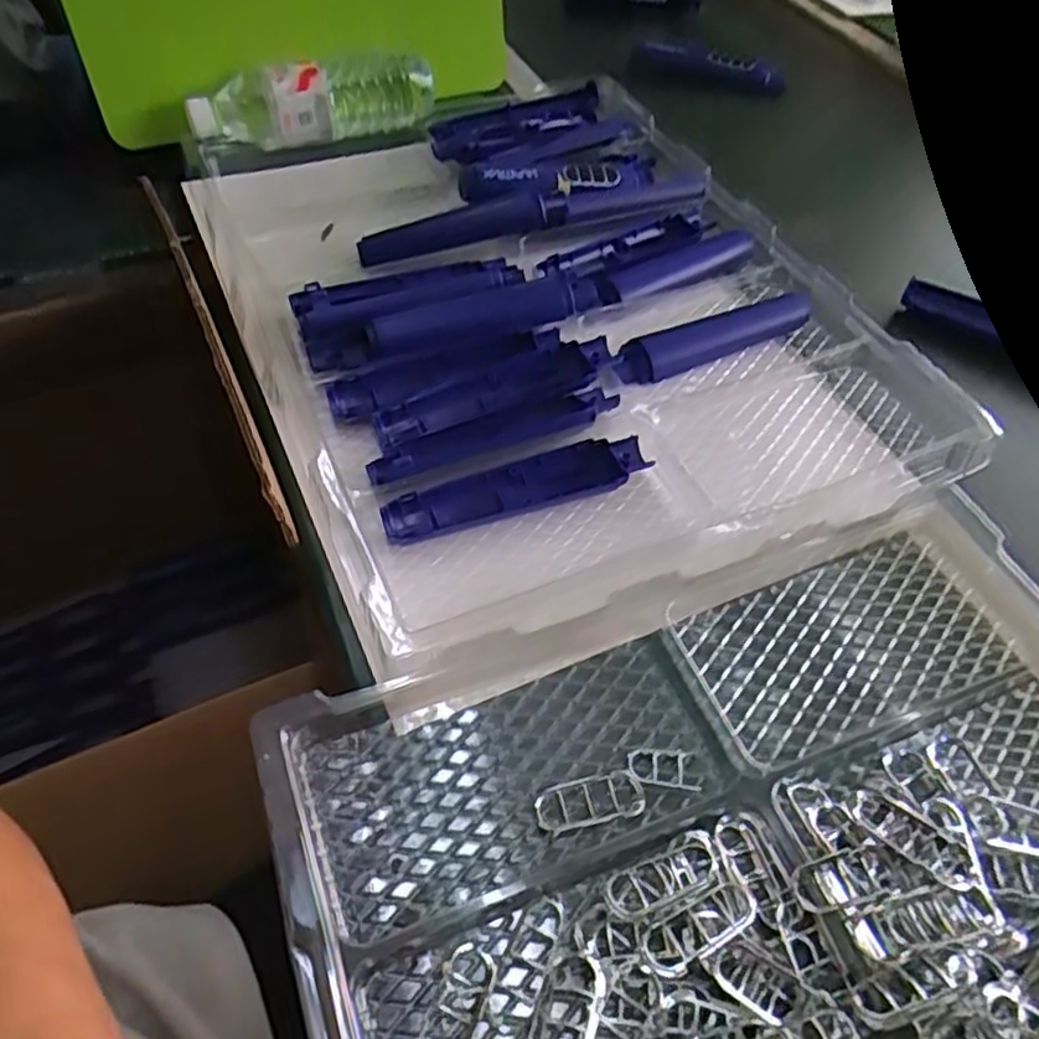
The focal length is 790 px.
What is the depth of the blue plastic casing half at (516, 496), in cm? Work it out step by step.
Opposite edges: (382, 523), (641, 453)
True size: about 16.1 cm
Size in pixels = sqrt((641 - 382)^2 + (523 - 453)^2) = 268 px
Distance from the camera = focal length * true size / size in pixels = 790 * 16.1 / 268 = 47.5 cm
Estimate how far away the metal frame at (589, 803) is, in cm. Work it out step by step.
Opposite edges: (534, 815), (644, 790)
True size: about 5.3 cm
Size in pixels = sqrt((644 - 534)^2 + (815 - 790)^2) = 113 px
Distance from the camera = focal length * true size / size in pixels = 790 * 5.3 / 113 = 37.1 cm
